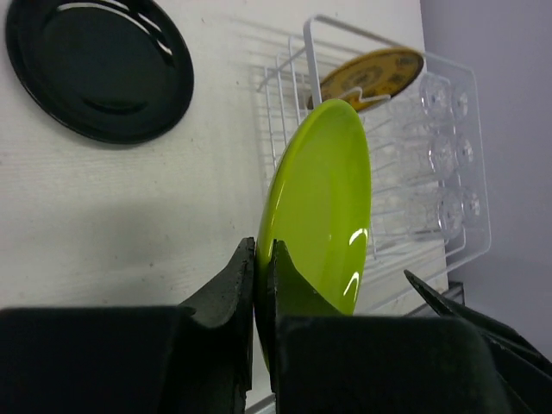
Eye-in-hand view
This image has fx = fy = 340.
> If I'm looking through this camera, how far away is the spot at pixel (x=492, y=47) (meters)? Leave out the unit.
0.655
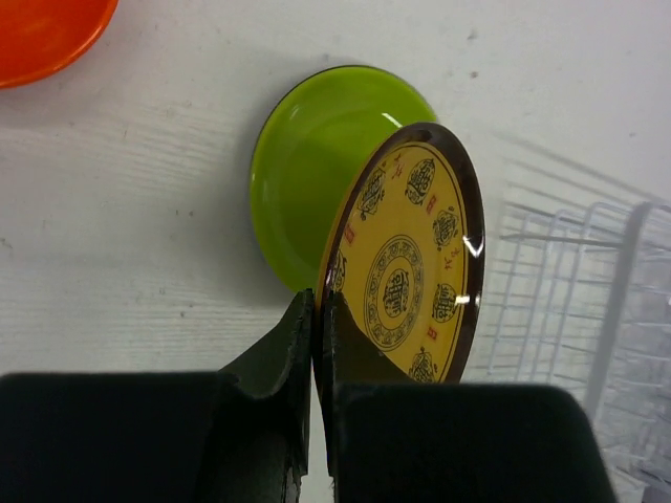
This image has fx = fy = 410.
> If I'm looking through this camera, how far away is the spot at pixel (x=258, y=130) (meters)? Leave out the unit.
0.238
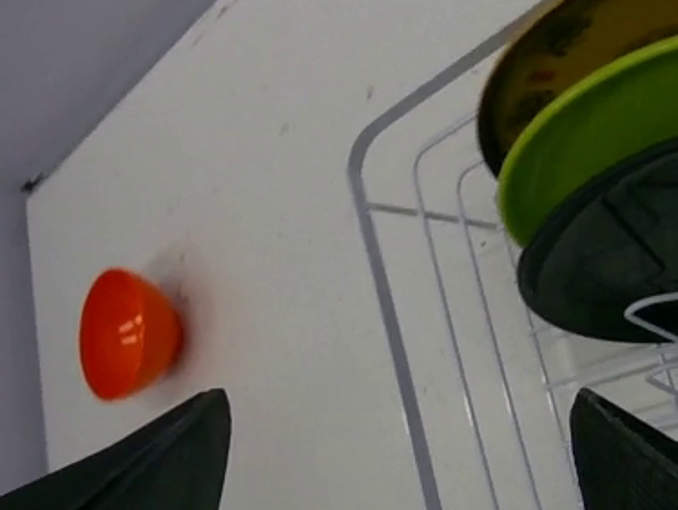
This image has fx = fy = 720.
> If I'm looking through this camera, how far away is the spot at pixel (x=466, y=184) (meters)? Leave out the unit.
0.428
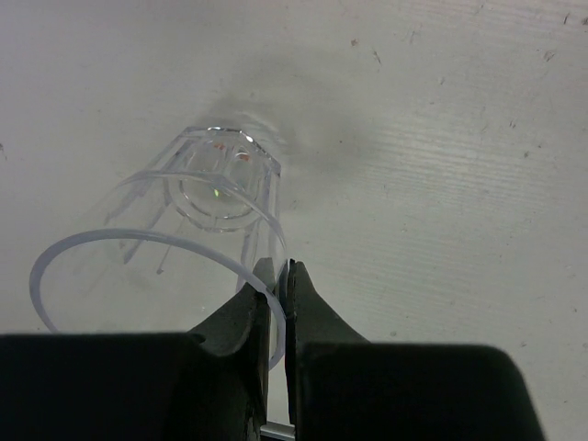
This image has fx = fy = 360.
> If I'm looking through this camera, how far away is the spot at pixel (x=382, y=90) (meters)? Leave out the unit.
0.172
